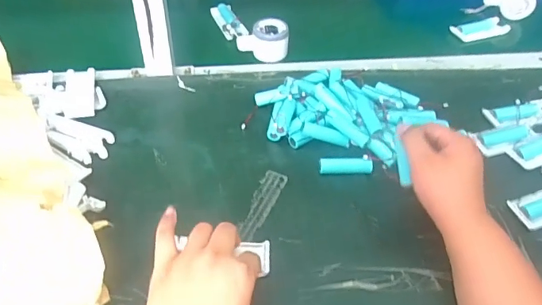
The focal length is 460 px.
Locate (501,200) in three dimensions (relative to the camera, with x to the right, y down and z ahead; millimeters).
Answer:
(277, 57, 557)

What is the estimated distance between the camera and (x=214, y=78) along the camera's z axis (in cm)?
69.3

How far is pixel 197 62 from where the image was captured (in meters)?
1.255

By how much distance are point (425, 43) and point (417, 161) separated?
25.92 inches

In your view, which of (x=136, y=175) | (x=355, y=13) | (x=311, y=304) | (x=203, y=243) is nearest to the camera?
(x=203, y=243)

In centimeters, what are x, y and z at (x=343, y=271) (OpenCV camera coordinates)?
(7.7, 12.6, 48.8)

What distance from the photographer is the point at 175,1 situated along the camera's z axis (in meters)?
1.135

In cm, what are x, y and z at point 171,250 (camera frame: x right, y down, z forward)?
(-9.2, 9.1, 42.0)

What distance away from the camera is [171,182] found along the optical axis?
571mm

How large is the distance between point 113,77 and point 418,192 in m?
0.475

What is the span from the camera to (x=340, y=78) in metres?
0.683

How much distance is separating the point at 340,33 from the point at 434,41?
21.4 centimetres

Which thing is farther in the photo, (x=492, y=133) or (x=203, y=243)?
(x=492, y=133)

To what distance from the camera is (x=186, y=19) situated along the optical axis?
1.185 metres

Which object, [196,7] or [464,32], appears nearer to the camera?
[464,32]

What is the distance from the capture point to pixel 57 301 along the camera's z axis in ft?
1.380

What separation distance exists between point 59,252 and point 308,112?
0.353 metres

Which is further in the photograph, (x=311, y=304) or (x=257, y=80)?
(x=257, y=80)

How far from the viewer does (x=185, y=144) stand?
61.8 centimetres

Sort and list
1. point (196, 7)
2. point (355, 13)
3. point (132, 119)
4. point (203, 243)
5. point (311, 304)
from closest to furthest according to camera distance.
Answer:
point (203, 243) → point (311, 304) → point (132, 119) → point (355, 13) → point (196, 7)

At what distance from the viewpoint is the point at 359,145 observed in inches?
23.41

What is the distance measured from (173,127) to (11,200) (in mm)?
249

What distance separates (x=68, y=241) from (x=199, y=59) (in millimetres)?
888
